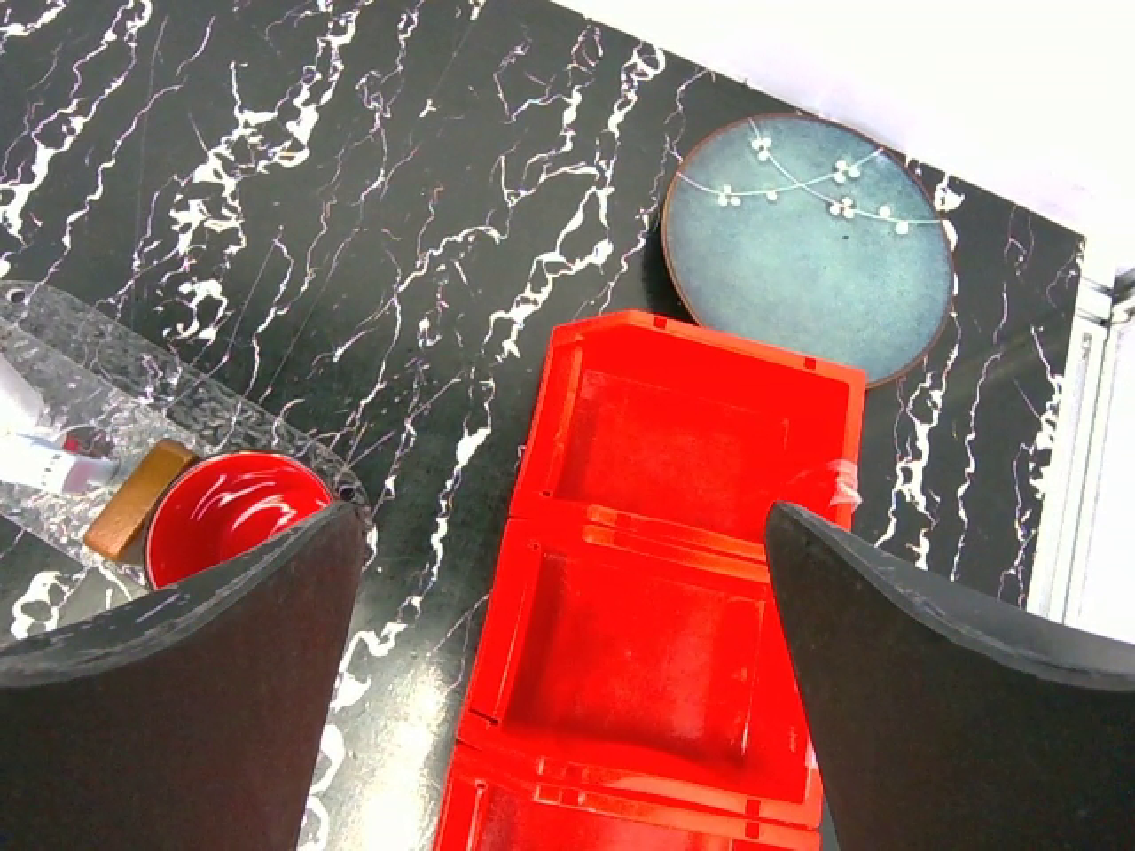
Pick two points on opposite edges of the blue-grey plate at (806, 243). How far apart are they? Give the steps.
True span: about 21.0 cm
Opposite edges: (671, 189), (952, 288)
Apparent span = sqrt((952 - 671)^2 + (288 - 189)^2) = 298 px
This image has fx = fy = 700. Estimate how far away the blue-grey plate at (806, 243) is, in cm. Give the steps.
Distance from the camera = focal length * true span / apparent span = 700 * 21.0 / 298 = 49.3 cm
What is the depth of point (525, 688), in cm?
39.7
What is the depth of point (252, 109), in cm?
46.7
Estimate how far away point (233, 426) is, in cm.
41.3
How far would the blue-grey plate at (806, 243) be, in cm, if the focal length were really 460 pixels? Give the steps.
Distance from the camera = focal length * true span / apparent span = 460 * 21.0 / 298 = 32.4 cm
